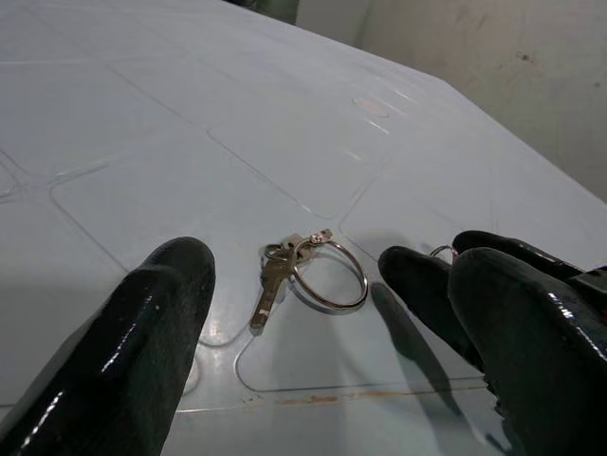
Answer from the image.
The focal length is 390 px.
The spot at (369, 399) — depth?
13 cm
What's the depth of the spot at (83, 155) in this frame?
18 cm
Compared with the spot at (123, 92), is the spot at (262, 250) closer to the camera? Yes or no?
yes
how far away is the spot at (464, 434) from the spot at (490, 215)
22 cm
Range to the spot at (464, 434)?
13 cm
